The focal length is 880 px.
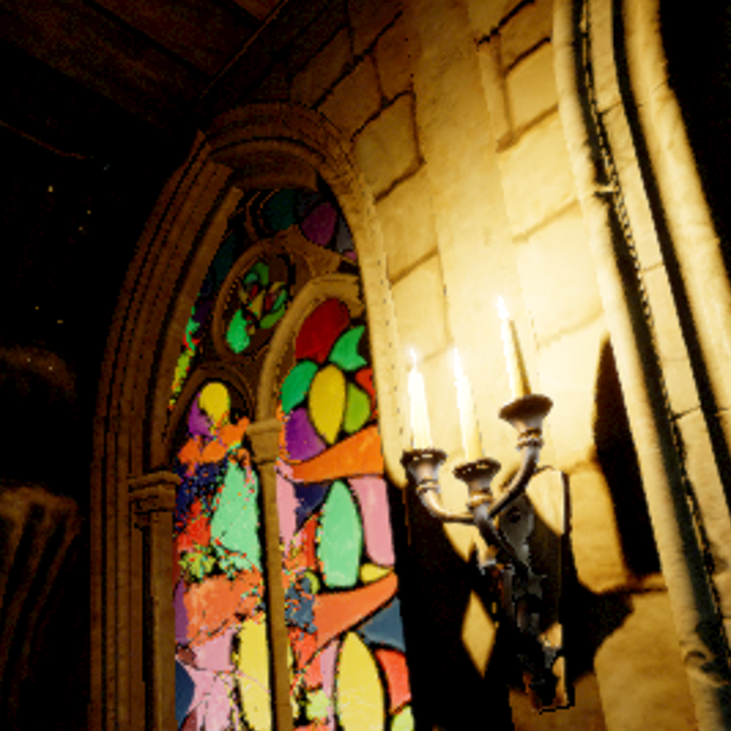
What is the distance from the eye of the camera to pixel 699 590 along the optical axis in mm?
1969

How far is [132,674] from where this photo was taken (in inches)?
155

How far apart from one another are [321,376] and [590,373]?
528 centimetres

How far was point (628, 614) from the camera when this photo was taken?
2.13 m

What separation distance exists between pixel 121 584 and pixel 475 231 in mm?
2430

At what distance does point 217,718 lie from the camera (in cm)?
459

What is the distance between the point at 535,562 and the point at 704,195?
992mm

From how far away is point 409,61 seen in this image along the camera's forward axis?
364 centimetres

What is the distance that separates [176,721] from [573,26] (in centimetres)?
315

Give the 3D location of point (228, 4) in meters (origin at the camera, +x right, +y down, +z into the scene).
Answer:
(-0.66, -1.63, 4.49)

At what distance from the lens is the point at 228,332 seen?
4.55 meters

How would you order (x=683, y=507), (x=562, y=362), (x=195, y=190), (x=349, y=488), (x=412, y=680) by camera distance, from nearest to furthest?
(x=683, y=507), (x=562, y=362), (x=412, y=680), (x=195, y=190), (x=349, y=488)

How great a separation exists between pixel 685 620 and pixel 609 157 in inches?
51.0

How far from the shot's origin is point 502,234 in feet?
9.37

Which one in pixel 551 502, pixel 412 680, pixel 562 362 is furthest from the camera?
pixel 412 680

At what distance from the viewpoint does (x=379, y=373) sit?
3.28 metres

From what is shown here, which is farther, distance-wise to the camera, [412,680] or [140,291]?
[140,291]

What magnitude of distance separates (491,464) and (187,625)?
2.57 m

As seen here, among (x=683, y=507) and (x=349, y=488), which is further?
(x=349, y=488)

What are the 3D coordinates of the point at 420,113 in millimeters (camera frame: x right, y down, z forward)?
(170, -831, 3326)

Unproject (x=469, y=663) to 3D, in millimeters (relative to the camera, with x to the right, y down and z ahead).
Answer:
(309, 876, 2500)

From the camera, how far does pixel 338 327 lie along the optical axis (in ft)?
25.2

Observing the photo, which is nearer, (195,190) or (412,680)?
(412,680)
